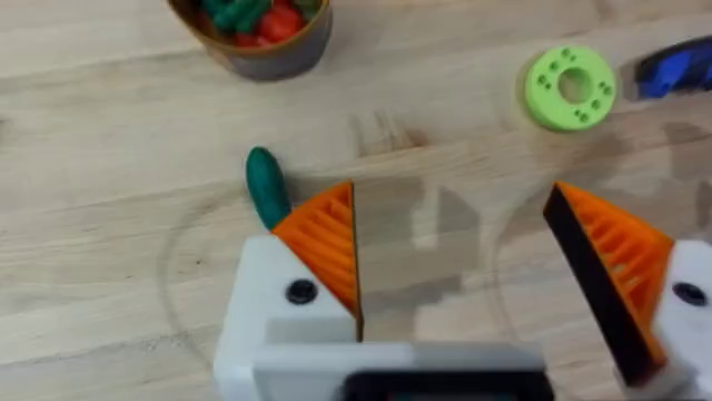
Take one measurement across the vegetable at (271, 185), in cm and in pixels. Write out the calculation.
Actual size: about 3.5 cm
Edge pixels: (249, 192), (285, 182)
Size in the image = sqrt((285 - 249)^2 + (192 - 182)^2) = 37 px
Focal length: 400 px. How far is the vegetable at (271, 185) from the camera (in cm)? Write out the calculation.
Depth = focal length * actual size / size in the image = 400 * 3.5 / 37 = 37.8 cm
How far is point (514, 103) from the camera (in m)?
0.46
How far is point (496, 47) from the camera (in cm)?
47.0
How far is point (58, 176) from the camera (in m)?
0.41
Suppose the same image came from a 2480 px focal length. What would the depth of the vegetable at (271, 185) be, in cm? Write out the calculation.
Depth = focal length * actual size / size in the image = 2480 * 3.5 / 37 = 234.6 cm
